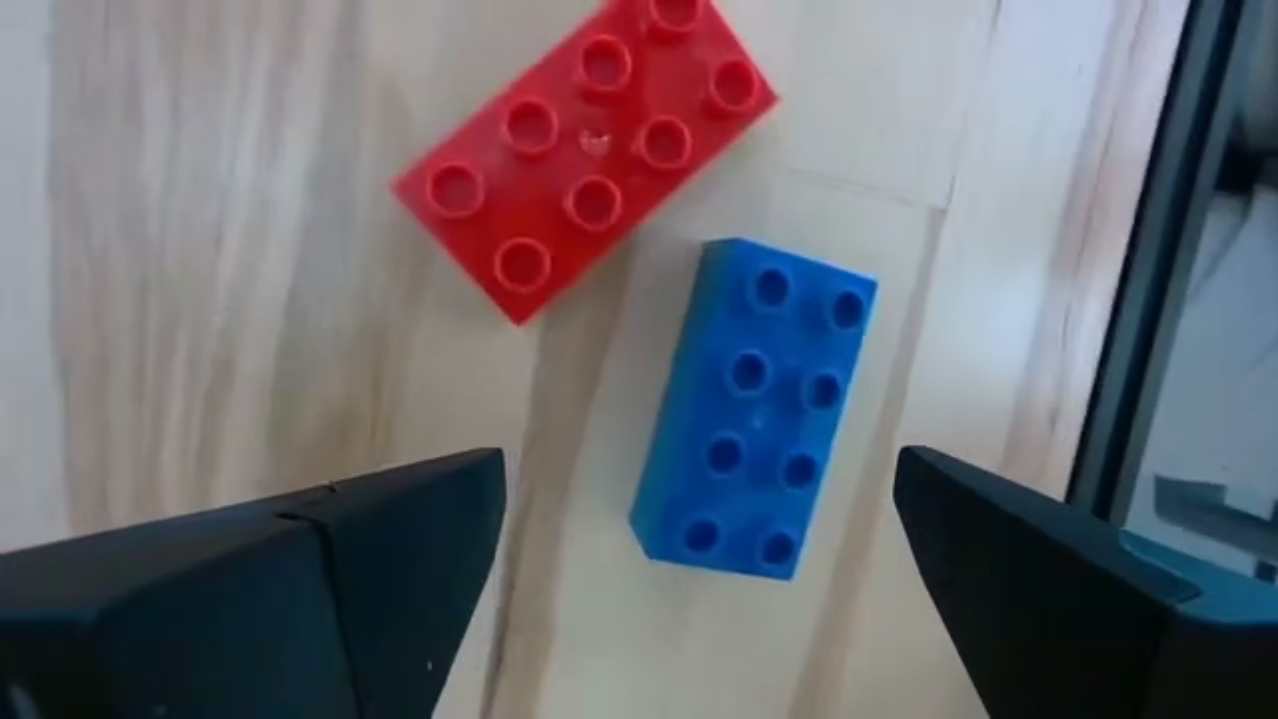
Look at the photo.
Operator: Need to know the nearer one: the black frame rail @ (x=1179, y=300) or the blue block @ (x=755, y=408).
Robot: the blue block
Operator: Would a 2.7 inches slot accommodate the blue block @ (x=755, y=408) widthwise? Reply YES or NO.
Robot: YES
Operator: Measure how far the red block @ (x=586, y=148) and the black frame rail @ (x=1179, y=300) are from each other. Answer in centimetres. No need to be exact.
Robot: 17 centimetres
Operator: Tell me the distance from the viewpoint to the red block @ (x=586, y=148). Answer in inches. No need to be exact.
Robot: 5 inches
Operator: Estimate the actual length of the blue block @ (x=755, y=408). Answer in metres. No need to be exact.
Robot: 0.07 metres
